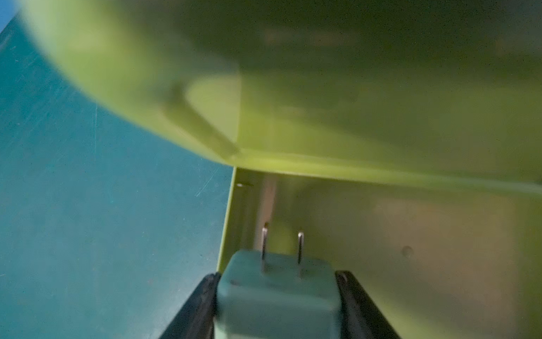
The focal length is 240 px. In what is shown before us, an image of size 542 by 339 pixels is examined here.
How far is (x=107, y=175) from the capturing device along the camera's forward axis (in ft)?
0.815

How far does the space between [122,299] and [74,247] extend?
7.2cm

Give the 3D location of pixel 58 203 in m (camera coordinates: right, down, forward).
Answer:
(-0.223, 0.033, 0.246)

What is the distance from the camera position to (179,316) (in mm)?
75

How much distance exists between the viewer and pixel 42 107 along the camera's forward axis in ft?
0.890

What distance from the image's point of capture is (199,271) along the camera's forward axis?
0.222m

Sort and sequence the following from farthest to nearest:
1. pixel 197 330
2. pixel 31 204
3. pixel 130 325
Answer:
pixel 31 204 → pixel 130 325 → pixel 197 330

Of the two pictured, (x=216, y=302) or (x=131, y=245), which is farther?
(x=131, y=245)

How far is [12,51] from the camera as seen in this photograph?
0.959 ft

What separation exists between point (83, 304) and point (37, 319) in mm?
46

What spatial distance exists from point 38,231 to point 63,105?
0.433ft

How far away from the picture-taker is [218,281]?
0.297ft

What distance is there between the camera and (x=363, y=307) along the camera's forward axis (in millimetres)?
83

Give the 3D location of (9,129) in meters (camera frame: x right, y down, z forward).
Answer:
(-0.304, -0.043, 0.268)

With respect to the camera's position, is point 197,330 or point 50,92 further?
point 50,92

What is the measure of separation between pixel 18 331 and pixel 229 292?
0.929ft

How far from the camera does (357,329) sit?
0.245 ft

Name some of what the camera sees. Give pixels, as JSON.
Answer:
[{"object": "green plug", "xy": [276, 292]}]
